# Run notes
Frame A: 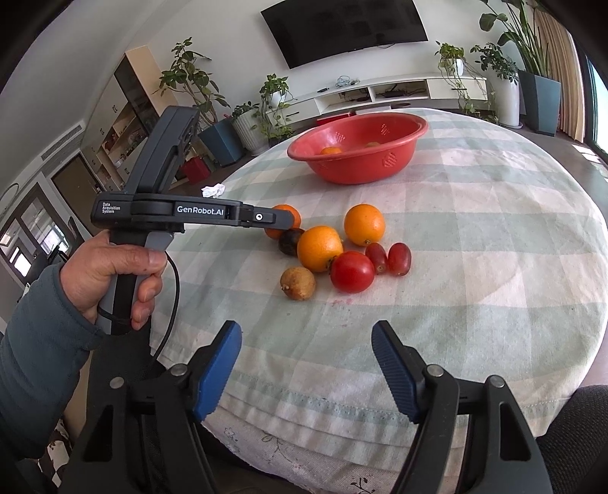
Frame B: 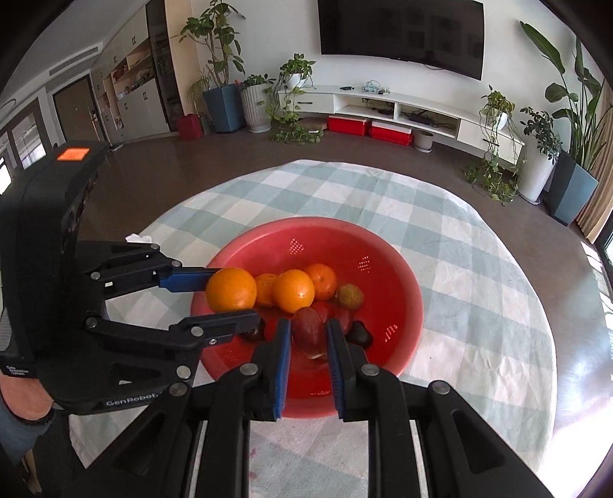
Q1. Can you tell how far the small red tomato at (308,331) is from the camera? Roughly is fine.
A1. Approx. 5 inches

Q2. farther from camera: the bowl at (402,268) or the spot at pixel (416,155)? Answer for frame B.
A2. The spot at pixel (416,155)

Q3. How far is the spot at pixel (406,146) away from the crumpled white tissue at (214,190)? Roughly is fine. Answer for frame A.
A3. Approx. 14 inches

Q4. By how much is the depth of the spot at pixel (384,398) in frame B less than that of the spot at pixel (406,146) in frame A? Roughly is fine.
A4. 6 inches

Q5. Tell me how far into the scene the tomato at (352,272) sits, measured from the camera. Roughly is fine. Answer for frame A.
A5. Approx. 6 inches

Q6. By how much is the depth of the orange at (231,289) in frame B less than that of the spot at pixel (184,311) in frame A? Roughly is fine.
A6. 3 inches

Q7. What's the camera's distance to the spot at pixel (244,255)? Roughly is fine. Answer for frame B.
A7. Approx. 9 inches

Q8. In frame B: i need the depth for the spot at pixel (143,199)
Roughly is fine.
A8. Approx. 58 inches

